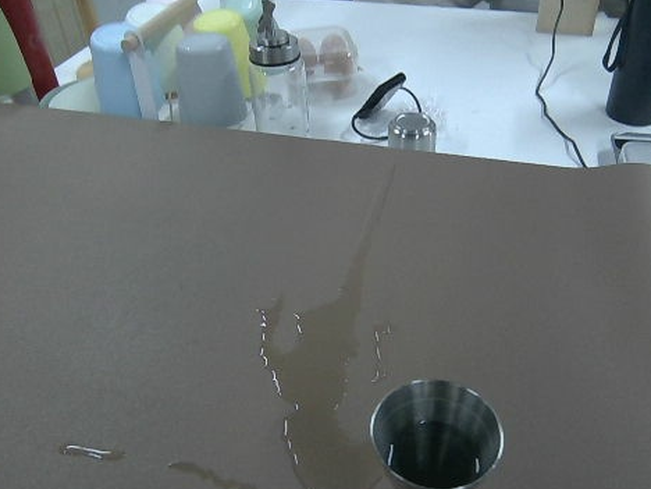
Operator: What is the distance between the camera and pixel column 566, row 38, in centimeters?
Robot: 106.6
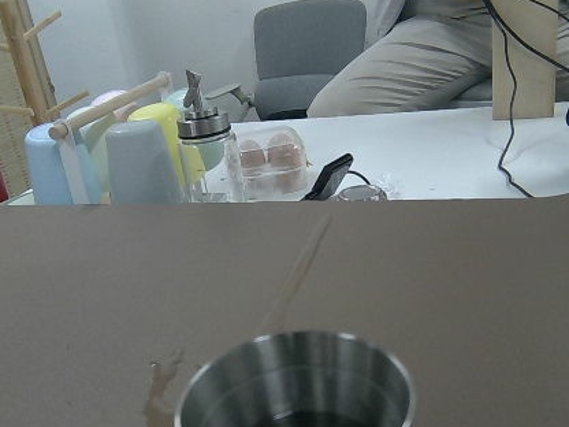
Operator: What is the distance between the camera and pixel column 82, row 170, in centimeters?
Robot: 66.0
